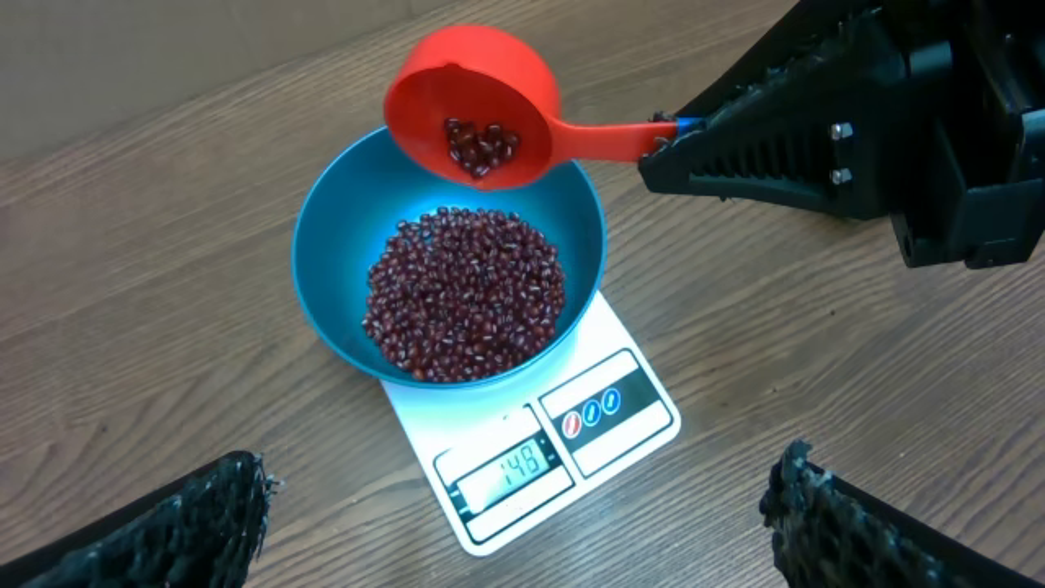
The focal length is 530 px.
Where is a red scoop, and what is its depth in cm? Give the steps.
Pixel: (475, 115)
Edge pixels: (491, 189), (552, 75)
Span in pixels = √((552 − 491)² + (189 − 75)²) = 129 px
True span ≈ 5.0 cm
Depth = focal length × true span ÷ span in pixels = 530 × 5.0 ÷ 129 = 20.5 cm
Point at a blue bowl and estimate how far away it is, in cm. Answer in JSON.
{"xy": [329, 263], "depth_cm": 30.6}
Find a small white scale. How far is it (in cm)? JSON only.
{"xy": [555, 449], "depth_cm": 32.0}
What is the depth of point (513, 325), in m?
0.306
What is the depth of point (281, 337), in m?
0.369
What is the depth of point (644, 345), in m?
0.365
